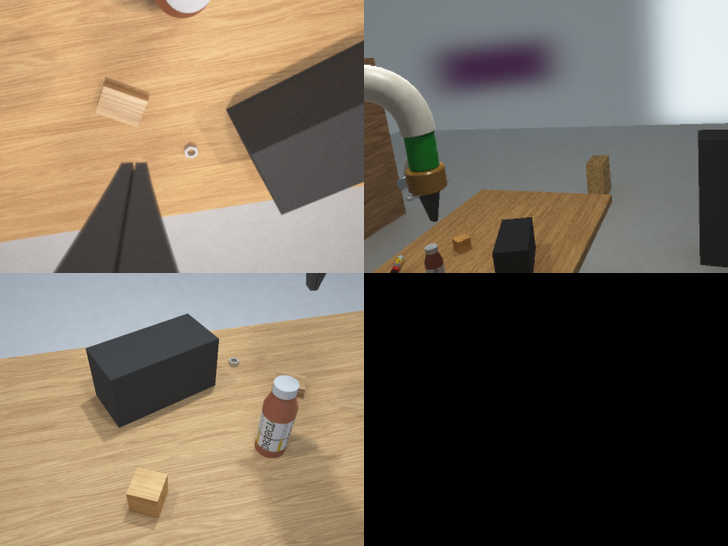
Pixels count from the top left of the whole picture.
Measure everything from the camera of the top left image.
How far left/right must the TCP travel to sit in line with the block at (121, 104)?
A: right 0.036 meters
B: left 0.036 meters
B: left 0.036 meters
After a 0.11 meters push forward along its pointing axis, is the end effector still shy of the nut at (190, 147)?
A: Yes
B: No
A: Yes
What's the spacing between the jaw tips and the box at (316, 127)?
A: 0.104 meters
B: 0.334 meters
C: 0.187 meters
C: 0.187 meters
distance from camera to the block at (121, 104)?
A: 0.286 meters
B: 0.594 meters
A: 0.286 meters
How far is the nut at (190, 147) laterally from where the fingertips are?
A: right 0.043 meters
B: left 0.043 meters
A: right 0.043 meters
